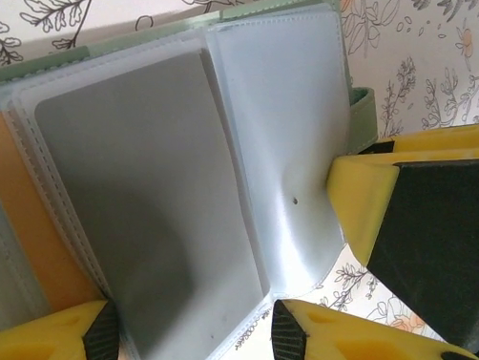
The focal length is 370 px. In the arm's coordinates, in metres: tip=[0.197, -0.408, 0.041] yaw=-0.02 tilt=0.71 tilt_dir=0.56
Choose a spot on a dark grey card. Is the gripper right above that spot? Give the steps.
Dark grey card: pixel (138, 220)
Where the gripper would land: (168, 301)
Error right in the picture ≈ -0.008 m
Error up in the picture ≈ 0.025 m
Picture right, in the arm's axes = (cos(yaw), sin(yaw)) = (cos(-0.02), sin(-0.02)) = (1.000, -0.020)
Picture up, in the arm's axes = (-sin(yaw), cos(yaw)) = (0.020, 1.000)
Move = error right * picture right + error up * picture up = -0.008 * (1.000, -0.020) + 0.025 * (0.020, 1.000) = (-0.007, 0.025) m
Target = tip + move = (0.197, -0.408) + (-0.007, 0.025) = (0.190, -0.383) m
Distance to move = sqrt((-0.007)^2 + 0.025^2) = 0.026 m
Lined up (within 0.02 m)? 0.026 >= 0.02, so no
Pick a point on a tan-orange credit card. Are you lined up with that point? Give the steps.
Tan-orange credit card: pixel (24, 210)
Where the gripper would land: (168, 301)
Error right in the picture ≈ -0.036 m
Error up in the picture ≈ 0.029 m
Picture right, in the arm's axes = (cos(yaw), sin(yaw)) = (cos(-0.02), sin(-0.02)) = (1.000, -0.020)
Picture up, in the arm's axes = (-sin(yaw), cos(yaw)) = (0.020, 1.000)
Move = error right * picture right + error up * picture up = -0.036 * (1.000, -0.020) + 0.029 * (0.020, 1.000) = (-0.035, 0.030) m
Target = tip + move = (0.197, -0.408) + (-0.035, 0.030) = (0.162, -0.378) m
Distance to move = sqrt((-0.035)^2 + 0.030^2) = 0.046 m
Lined up (within 0.02 m)? 0.046 >= 0.02, so no
